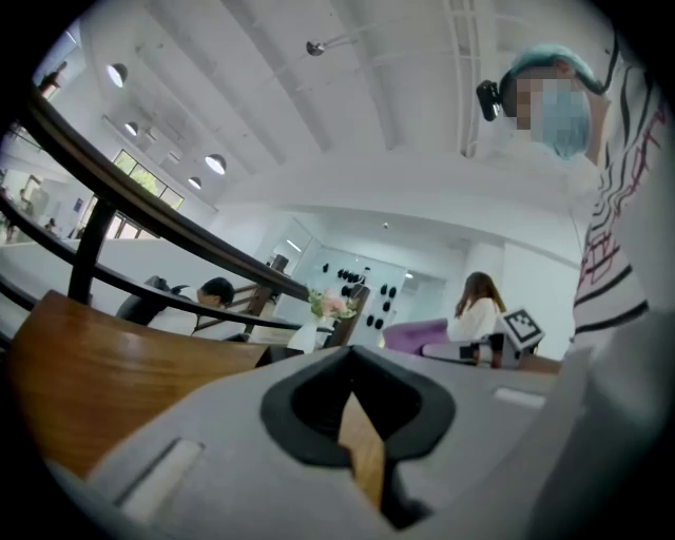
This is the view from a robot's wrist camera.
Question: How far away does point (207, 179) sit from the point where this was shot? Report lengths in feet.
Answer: Somewhere near 12.2 feet.

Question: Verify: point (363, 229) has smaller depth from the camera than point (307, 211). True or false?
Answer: False.

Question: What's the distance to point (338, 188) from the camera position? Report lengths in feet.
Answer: The depth is 8.1 feet.

